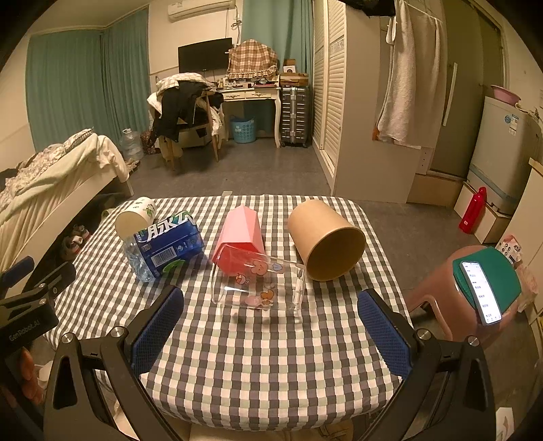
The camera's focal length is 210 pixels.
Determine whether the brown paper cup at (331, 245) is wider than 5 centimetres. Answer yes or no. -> yes
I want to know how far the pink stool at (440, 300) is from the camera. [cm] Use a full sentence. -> Seen from the camera, the pink stool at (440, 300) lies at a depth of 32.9 centimetres.
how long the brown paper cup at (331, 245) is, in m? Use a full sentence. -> The maximum extent of the brown paper cup at (331, 245) is roughly 0.115 metres.
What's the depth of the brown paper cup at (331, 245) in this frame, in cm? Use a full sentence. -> The range from the camera to the brown paper cup at (331, 245) is 30.9 centimetres.
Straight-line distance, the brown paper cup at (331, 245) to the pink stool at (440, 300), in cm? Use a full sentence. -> The straight-line distance between the brown paper cup at (331, 245) and the pink stool at (440, 300) is 31.3 centimetres.
